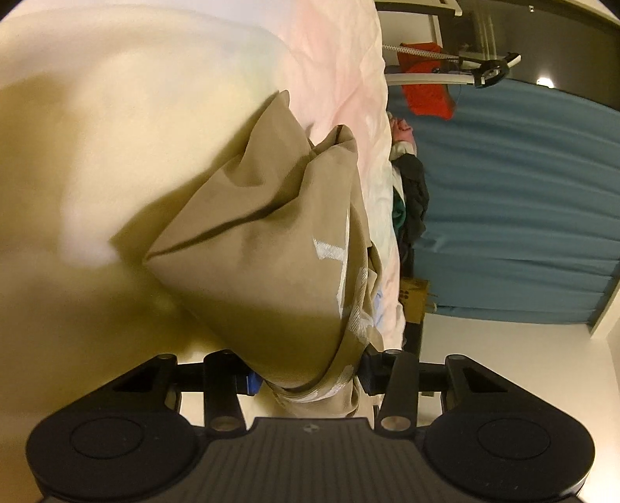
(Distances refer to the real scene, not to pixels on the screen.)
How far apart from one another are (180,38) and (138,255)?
9.9 cm

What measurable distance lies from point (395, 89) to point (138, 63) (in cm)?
161.9

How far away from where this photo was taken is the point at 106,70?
0.228ft

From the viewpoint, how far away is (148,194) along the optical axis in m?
0.099

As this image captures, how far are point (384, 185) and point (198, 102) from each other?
0.536 metres

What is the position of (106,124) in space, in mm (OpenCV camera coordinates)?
(-70, -45, 75)

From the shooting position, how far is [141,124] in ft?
0.295

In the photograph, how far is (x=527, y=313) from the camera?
1882 mm

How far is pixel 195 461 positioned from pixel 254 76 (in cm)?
18.5

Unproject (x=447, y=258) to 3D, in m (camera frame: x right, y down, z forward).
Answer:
(0.972, 0.044, 1.922)

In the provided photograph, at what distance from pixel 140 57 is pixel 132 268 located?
0.084 meters

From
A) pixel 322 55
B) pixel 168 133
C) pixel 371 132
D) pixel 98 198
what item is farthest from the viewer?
pixel 371 132

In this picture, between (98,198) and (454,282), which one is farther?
(454,282)

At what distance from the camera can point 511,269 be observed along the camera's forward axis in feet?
5.754

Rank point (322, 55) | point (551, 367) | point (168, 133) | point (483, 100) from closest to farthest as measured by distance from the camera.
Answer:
point (168, 133) → point (322, 55) → point (483, 100) → point (551, 367)

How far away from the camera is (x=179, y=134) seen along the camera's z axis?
0.109m

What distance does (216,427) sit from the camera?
2.22 inches

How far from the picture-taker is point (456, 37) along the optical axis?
1.200 metres

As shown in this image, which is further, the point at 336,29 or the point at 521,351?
the point at 521,351

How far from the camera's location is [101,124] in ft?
0.240

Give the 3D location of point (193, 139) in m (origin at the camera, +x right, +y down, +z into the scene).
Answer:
(-0.052, -0.051, 0.118)

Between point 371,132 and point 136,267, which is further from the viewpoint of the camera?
point 371,132

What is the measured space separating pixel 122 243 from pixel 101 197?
1.9 centimetres
